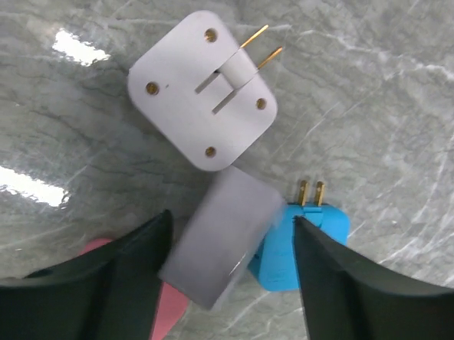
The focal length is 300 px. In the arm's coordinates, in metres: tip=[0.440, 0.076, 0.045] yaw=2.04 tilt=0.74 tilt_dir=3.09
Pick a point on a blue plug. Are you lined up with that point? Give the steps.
Blue plug: at (273, 266)
Where the gripper would land if lowered vertically: (232, 221)
Gap right in the picture ≈ 0.033 m
Gap up in the picture ≈ -0.041 m
Picture right, in the arm's axes = (cos(yaw), sin(yaw)) = (cos(2.04), sin(2.04)) = (-0.452, 0.892)
Picture up, in the arm's axes = (-sin(yaw), cos(yaw)) = (-0.892, -0.452)
Move = gap right × picture right + gap up × picture up = 0.033 × (-0.452, 0.892) + (-0.041) × (-0.892, -0.452) = (0.022, 0.048) m
New position = tip + move = (0.440, 0.076) + (0.022, 0.048) = (0.462, 0.124) m
Distance to move = √(0.022² + 0.048²) = 0.053 m
Lined up (within 0.02 m)? 0.053 ≥ 0.02, so no
